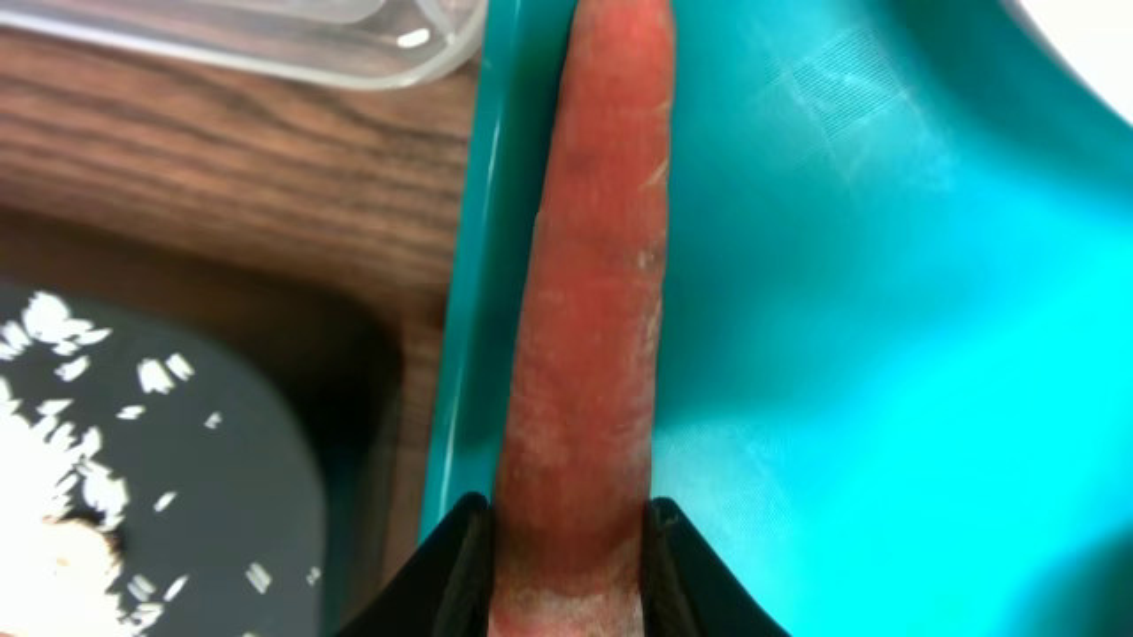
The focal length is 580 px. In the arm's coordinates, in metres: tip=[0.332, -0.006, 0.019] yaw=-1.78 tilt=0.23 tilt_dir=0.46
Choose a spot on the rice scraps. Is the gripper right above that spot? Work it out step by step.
Rice scraps: pixel (52, 514)
Where the gripper would land: (562, 524)
Offset right in the picture ≈ -0.131 m
Offset up in the picture ≈ -0.028 m
Picture right, in the arm's axes = (cos(yaw), sin(yaw)) = (cos(-1.78), sin(-1.78)) = (-0.208, -0.978)
Picture up, in the arm's axes = (-sin(yaw), cos(yaw)) = (0.978, -0.208)
Move = offset right × picture right + offset up × picture up = -0.131 × (-0.208, -0.978) + (-0.028) × (0.978, -0.208) = (0.000, 0.134) m
Goal = tip + move = (0.332, -0.006) + (0.000, 0.134) = (0.332, 0.128) m
Length of the move = √(0.000² + 0.134²) = 0.134 m
Lined up (within 0.02 m)? 0.134 ≥ 0.02, so no
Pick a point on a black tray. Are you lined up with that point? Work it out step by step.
Black tray: pixel (211, 529)
Where the gripper would land: (562, 524)
Offset right in the picture ≈ -0.089 m
Offset up in the picture ≈ -0.028 m
Picture right, in the arm's axes = (cos(yaw), sin(yaw)) = (cos(-1.78), sin(-1.78)) = (-0.208, -0.978)
Picture up, in the arm's axes = (-sin(yaw), cos(yaw)) = (0.978, -0.208)
Move = offset right × picture right + offset up × picture up = -0.089 × (-0.208, -0.978) + (-0.028) × (0.978, -0.208) = (-0.009, 0.093) m
Goal = tip + move = (0.332, -0.006) + (-0.009, 0.093) = (0.323, 0.087) m
Length of the move = √((-0.009)² + 0.093²) = 0.093 m
Lined up (within 0.02 m)? 0.093 ≥ 0.02, so no
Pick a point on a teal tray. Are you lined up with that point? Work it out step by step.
Teal tray: pixel (850, 354)
Where the gripper would land: (562, 524)
Offset right in the picture ≈ 0.049 m
Offset up in the picture ≈ 0.026 m
Picture right, in the arm's axes = (cos(yaw), sin(yaw)) = (cos(-1.78), sin(-1.78)) = (-0.208, -0.978)
Picture up, in the arm's axes = (-sin(yaw), cos(yaw)) = (0.978, -0.208)
Move = offset right × picture right + offset up × picture up = 0.049 × (-0.208, -0.978) + 0.026 × (0.978, -0.208) = (0.015, -0.053) m
Goal = tip + move = (0.332, -0.006) + (0.015, -0.053) = (0.347, -0.059) m
Length of the move = √(0.015² + (-0.053)²) = 0.055 m
Lined up (within 0.02 m)? 0.055 ≥ 0.02, so no
